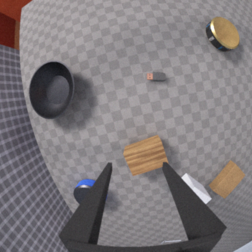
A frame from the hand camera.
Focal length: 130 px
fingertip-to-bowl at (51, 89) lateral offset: 19.3 cm to the left
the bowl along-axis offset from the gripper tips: 11.7 cm
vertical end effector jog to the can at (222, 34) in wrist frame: 24.5 cm up
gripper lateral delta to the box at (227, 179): 24.6 cm to the right
